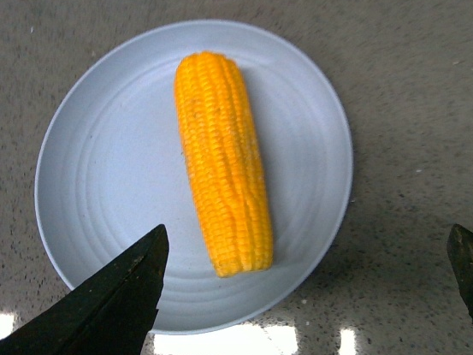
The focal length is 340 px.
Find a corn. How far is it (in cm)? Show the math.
Location: (224, 162)
Opposite edges: (202, 52), (244, 271)
Apparent size = sqrt((244 - 202)^2 + (271 - 52)^2) = 223 px
True size: about 14.6 cm
Distance = focal length * true size / apparent size = 340 * 14.6 / 223 = 22.3 cm
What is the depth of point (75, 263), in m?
0.227
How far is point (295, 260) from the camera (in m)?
0.217
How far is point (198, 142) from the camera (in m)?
0.214
